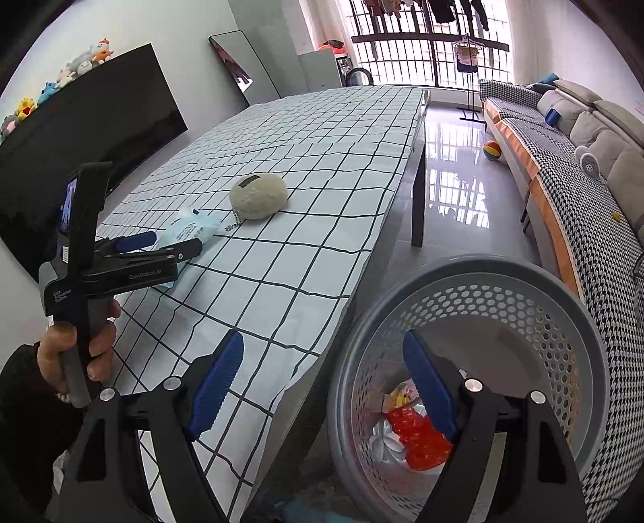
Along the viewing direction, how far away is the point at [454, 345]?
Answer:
Estimated at 293 mm.
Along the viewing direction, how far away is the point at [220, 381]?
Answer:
Estimated at 85 mm.
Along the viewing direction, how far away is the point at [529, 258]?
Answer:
Estimated at 943 mm.
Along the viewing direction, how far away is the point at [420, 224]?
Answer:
Estimated at 1061 mm.
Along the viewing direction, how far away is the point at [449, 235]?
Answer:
Estimated at 1168 mm.
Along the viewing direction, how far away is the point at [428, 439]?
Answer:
Estimated at 259 mm.
